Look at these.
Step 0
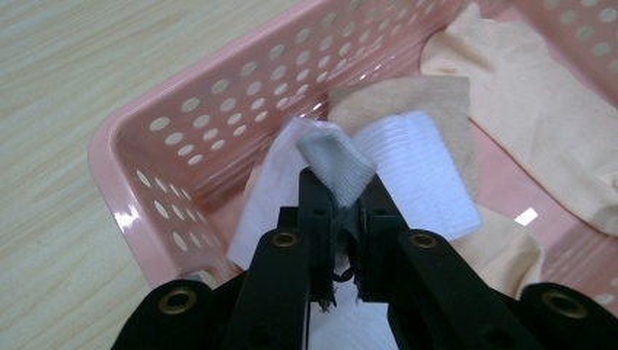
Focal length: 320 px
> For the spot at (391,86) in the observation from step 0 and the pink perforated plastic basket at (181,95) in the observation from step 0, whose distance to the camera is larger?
The spot at (391,86) in the observation from step 0.
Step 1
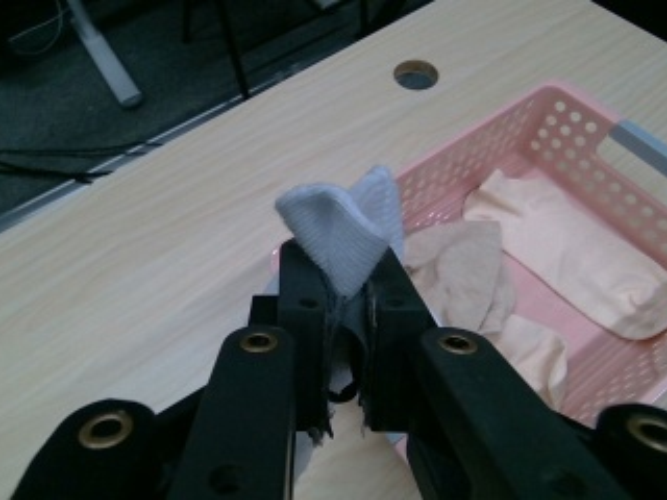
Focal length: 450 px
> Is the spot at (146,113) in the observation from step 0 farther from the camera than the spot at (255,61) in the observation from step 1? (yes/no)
No.
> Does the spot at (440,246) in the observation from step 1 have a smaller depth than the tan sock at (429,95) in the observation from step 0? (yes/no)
No.
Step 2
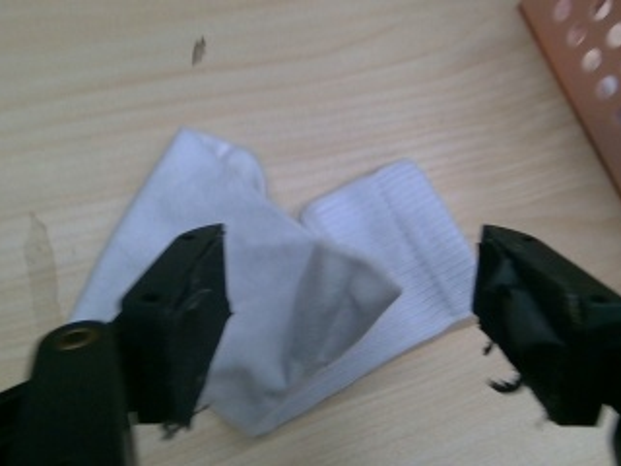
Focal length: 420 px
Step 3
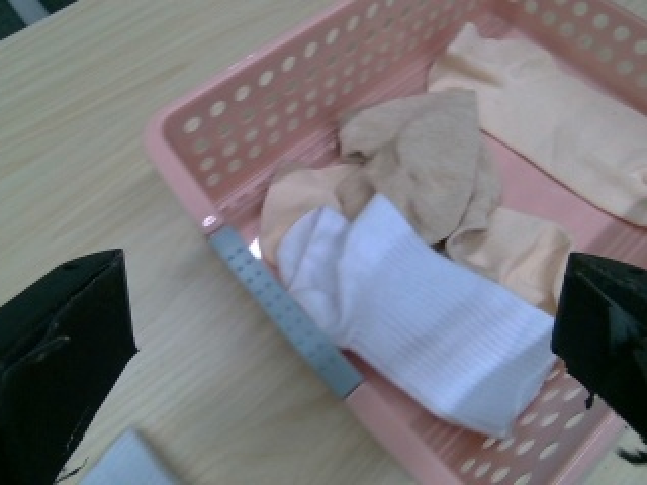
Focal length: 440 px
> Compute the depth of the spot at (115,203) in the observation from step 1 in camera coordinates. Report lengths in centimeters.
43.1 centimeters.
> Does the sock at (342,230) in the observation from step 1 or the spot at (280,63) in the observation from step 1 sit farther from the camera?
The spot at (280,63) in the observation from step 1.
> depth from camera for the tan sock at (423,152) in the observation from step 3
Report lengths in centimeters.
25.4 centimeters.
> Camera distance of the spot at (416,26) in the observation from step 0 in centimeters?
21.8 centimeters.
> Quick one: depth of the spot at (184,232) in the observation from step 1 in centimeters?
41.6 centimeters.
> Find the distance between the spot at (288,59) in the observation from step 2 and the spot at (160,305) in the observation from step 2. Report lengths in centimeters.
16.7 centimeters.
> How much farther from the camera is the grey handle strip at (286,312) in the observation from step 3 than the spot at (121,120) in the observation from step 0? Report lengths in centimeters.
4.1 centimeters.
